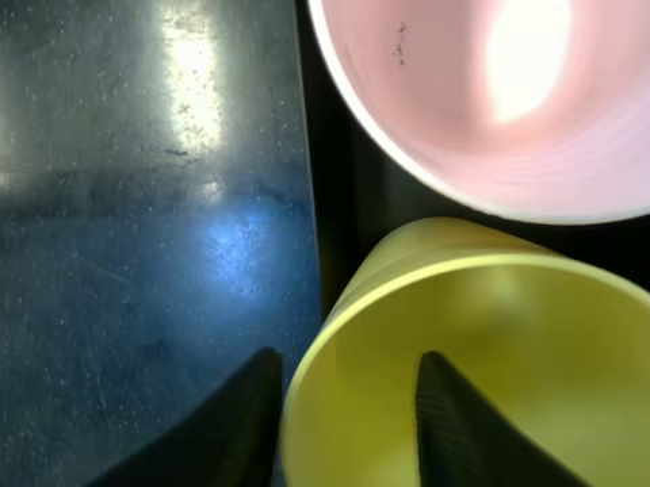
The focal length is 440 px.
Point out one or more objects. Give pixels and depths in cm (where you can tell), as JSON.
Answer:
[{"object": "yellow plastic cup", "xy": [512, 379]}, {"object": "pale pink plastic cup", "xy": [539, 123], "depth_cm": 12.8}]

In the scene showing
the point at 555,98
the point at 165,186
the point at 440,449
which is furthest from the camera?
the point at 165,186

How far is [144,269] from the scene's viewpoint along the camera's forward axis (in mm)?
166

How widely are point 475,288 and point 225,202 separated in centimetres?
9.1

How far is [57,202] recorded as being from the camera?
0.534ft

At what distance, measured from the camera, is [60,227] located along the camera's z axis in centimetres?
16.5

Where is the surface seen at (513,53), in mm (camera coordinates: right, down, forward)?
(57, -58, 132)

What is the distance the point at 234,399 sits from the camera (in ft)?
0.241

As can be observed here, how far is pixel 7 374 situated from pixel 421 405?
182 millimetres

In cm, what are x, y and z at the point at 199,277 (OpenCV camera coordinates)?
(-4.7, 1.3, 16.6)

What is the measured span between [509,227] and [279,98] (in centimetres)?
8.8

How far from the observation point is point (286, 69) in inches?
5.79

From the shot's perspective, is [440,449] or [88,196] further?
[88,196]

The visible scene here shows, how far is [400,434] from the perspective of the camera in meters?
0.114

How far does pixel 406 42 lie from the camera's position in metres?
0.133

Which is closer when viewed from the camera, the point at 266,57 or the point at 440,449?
the point at 440,449

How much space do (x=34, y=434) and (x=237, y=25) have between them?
7.31 inches

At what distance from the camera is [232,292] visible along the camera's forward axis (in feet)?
0.545
